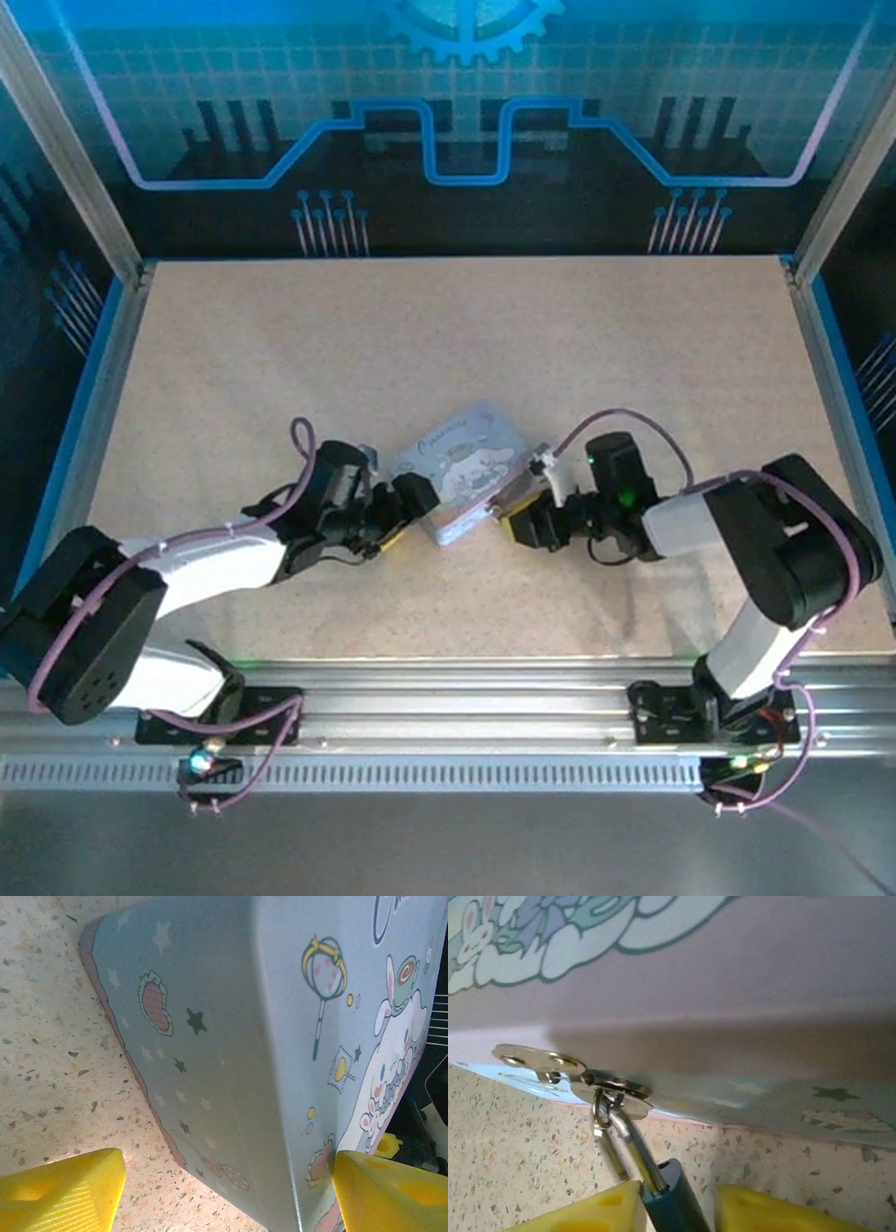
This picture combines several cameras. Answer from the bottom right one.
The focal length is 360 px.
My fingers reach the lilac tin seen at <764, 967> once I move 7 mm to the right, 66 mm up and 33 mm back.
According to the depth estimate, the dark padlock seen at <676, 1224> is 79 mm from the camera.
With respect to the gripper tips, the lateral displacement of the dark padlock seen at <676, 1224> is 1 mm to the left.
